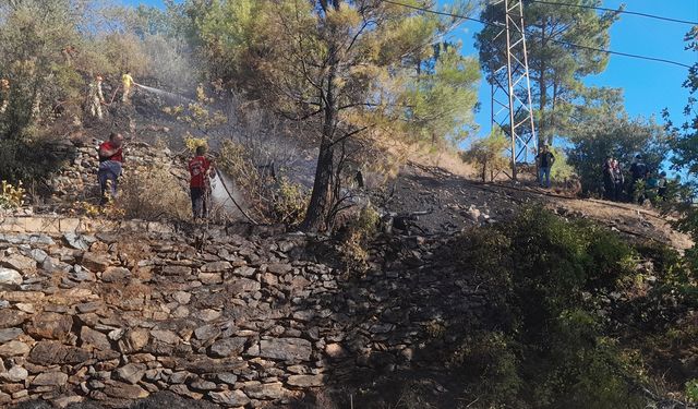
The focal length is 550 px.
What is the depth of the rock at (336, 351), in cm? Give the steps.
Edges: (324, 350), (345, 350)
Actual span ≈ 28.3 cm
Apparent span = 345 - 324 = 21 px
Distance = focal length × actual span / apparent span = 550 × 28.3 / 21 = 741.2 cm
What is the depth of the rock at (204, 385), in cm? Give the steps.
Edges: (190, 381), (215, 389)
Actual span ≈ 31.9 cm
Apparent span = √((215 - 190)² + (389 - 381)²) = 26 px
Distance = focal length × actual span / apparent span = 550 × 31.9 / 26 = 674.8 cm
